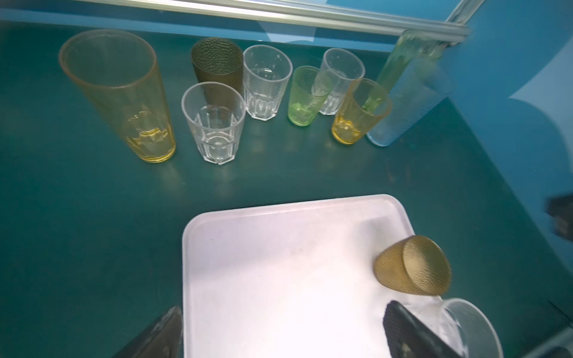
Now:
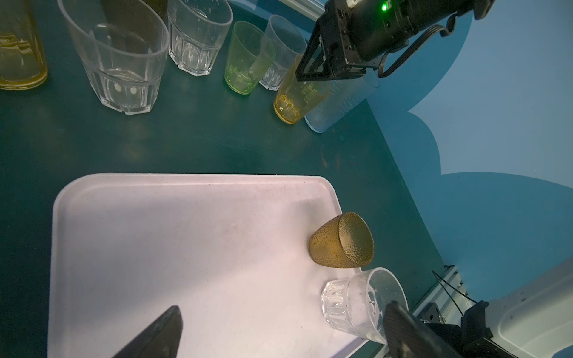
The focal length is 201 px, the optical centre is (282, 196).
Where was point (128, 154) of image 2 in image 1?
[221, 195]
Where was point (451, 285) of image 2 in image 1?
out of view
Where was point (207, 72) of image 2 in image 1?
[274, 115]
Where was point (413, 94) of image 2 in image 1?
[517, 75]
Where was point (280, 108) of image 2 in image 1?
[339, 131]
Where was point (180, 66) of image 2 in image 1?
[253, 116]
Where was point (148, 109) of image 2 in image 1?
[232, 158]
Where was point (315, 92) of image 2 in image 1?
[373, 113]
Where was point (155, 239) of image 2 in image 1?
[241, 260]
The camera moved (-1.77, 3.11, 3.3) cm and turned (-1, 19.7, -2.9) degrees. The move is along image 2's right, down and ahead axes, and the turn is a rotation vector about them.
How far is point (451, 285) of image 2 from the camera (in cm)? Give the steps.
In image 1: out of view, so can't triangulate
Depth by eye ≈ 55.2 cm
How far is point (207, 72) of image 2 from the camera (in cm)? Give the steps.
In image 1: (274, 115)
Lens distortion: small, but non-square pixels can throw off triangulation
Depth by eye ≈ 33.7 cm
